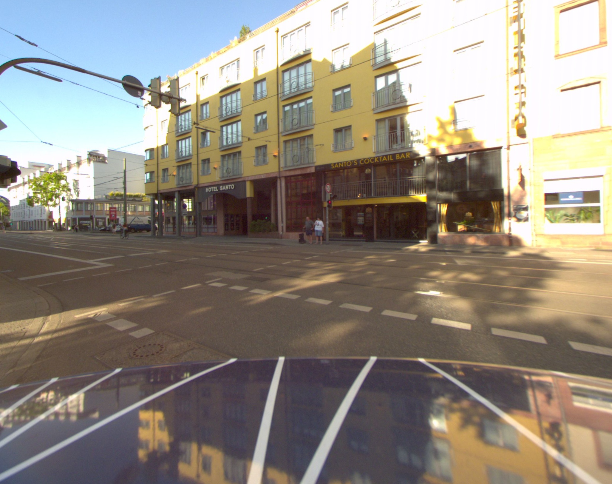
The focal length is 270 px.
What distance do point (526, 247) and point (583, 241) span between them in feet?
6.21

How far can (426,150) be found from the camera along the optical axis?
15.4 m

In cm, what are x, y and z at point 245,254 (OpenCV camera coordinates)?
(-306, 62, 1321)

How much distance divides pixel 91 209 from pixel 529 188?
220ft

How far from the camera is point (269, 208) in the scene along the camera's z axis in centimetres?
2948

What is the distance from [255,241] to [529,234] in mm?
15742

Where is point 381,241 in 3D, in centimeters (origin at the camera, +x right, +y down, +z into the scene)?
(451, -7, 1731)

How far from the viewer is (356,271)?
8833mm

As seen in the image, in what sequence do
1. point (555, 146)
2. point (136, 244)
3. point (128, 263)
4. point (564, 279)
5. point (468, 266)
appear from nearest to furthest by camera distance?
1. point (564, 279)
2. point (468, 266)
3. point (128, 263)
4. point (555, 146)
5. point (136, 244)

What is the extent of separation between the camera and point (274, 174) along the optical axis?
68.6 feet

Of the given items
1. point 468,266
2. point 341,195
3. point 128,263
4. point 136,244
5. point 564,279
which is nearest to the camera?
point 564,279

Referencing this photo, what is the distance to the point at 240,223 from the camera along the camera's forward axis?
3043 cm

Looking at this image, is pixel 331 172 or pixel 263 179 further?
pixel 263 179

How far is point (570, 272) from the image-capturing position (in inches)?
340

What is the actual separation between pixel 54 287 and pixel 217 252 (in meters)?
7.50

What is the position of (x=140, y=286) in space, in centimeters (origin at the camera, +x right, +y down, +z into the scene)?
(-446, 117, 700)

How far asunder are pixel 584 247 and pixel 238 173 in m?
21.3

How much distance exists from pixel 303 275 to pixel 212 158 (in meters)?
20.6

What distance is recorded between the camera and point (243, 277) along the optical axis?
7859 mm

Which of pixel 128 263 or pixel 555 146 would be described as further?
pixel 555 146

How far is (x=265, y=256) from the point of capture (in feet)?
41.8

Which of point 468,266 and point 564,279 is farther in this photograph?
point 468,266

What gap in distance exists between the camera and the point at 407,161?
1611 centimetres
